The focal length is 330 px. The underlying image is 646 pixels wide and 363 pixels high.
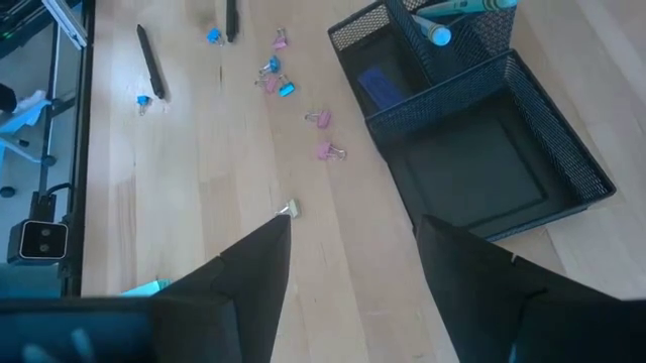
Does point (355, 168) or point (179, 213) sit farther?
point (179, 213)

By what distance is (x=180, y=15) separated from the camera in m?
0.433

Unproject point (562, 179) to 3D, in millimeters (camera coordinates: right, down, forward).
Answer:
(158, -1, 211)

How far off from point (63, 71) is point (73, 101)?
0.081 m

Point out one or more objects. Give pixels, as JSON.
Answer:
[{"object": "black mesh organizer", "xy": [474, 131]}, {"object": "pale green stick", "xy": [459, 8]}]

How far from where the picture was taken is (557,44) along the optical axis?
0.236 metres

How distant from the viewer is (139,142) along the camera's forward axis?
1.320 feet

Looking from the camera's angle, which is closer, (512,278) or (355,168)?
(512,278)

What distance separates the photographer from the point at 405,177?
0.253 metres

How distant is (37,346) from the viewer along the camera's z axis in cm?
3.5

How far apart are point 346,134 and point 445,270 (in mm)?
213

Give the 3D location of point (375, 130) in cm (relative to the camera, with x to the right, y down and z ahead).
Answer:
(4.1, -3.8, 24.2)

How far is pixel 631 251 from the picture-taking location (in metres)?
0.192

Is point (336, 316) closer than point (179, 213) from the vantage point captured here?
Yes

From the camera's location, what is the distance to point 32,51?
585 mm

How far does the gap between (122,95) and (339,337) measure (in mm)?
419

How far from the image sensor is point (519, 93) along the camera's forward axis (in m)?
0.221

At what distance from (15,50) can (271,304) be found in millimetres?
824
